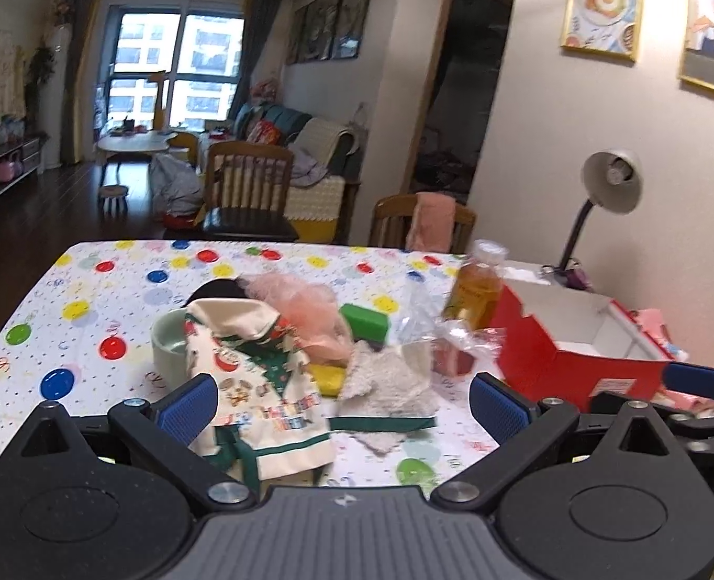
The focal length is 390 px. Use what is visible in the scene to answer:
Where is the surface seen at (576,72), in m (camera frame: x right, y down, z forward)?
(0.715, -0.693, 0.974)

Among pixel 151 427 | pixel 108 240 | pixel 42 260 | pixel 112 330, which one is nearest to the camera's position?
pixel 151 427

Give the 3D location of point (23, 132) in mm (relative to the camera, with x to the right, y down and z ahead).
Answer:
(-3415, -1613, 2677)

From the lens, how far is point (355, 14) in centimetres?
236.9

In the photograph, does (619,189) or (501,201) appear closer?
(619,189)

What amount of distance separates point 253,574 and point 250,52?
17.154ft

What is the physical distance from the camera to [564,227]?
3.647 ft

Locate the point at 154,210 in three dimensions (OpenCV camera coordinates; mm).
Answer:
(-1575, -619, 2726)

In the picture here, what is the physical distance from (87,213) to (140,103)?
2.32 meters

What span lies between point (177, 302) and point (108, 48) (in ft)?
16.36

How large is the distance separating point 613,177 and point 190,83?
16.276 feet

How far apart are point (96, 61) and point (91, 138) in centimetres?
100.9

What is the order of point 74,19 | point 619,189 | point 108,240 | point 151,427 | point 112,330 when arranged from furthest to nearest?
1. point 74,19
2. point 108,240
3. point 619,189
4. point 112,330
5. point 151,427

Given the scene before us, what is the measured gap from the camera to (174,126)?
4261mm

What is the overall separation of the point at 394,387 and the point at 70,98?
16.518ft

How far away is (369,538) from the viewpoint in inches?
1.95

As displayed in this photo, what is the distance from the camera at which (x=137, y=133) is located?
11.193ft

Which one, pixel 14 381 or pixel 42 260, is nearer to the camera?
pixel 14 381

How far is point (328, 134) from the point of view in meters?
2.33

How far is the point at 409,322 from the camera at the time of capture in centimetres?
59.5

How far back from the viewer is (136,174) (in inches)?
139.44

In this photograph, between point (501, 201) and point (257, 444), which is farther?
point (501, 201)

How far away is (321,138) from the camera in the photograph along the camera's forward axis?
93.76 inches
